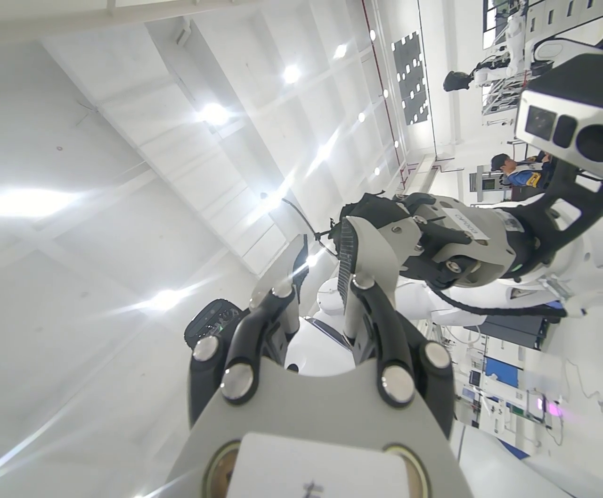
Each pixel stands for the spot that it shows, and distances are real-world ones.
**Compute the norm of the vector from the spot at pixel (x=231, y=76) to the spot at pixel (x=106, y=187).**
Roughly 9.9 feet

**Now determine: the spot at pixel (x=231, y=76) or the spot at pixel (x=106, y=187), which is farther from the camera?**
The spot at pixel (x=231, y=76)

**What's the range from the camera to the spot at pixel (x=473, y=73)?**
Roughly 7.0 feet

**Work out how far the spot at pixel (x=162, y=312) is from the camera's viewpoint.**
Roughly 12.2 feet

**how far between the spot at pixel (x=473, y=73) and the spot at pixel (x=437, y=76)**
Roughly 15.7 feet

**For this image, determine the depth of the spot at pixel (x=363, y=113).**
Roughly 20.8 feet

**Can you tell how far the spot at pixel (x=437, y=76) is from the camera?**
Roughly 18.8 feet

**Find the depth of the spot at pixel (x=540, y=286).**
Roughly 0.6 feet

